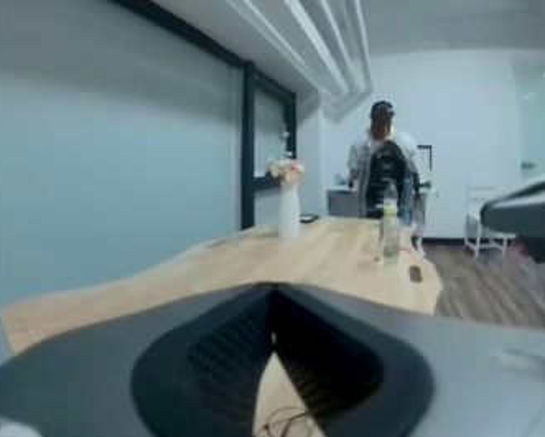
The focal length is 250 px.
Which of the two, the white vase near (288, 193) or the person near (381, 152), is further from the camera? the person
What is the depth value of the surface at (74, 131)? 0.74 m
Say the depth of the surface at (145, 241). 1.13 m
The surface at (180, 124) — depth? 1.22 m
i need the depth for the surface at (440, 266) 2.46 m
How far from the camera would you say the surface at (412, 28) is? 2.67 m
